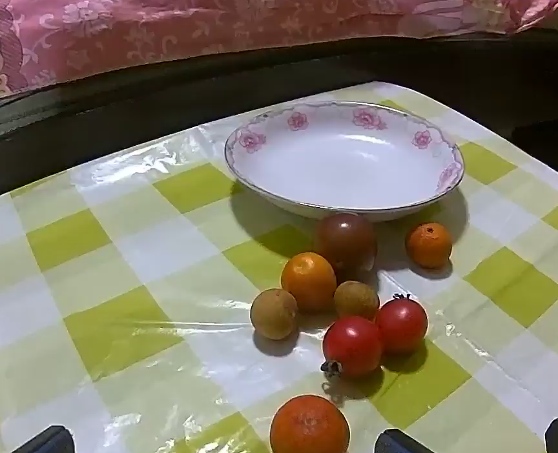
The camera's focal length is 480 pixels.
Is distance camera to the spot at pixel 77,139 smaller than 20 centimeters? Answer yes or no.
no
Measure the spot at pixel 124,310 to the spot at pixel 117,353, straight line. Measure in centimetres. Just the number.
3.3
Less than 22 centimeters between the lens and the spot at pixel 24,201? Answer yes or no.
no
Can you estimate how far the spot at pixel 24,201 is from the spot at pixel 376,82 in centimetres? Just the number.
39.6
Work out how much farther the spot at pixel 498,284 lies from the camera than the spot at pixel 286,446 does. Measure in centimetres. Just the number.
10.8
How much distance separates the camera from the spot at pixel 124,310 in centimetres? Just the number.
26.9
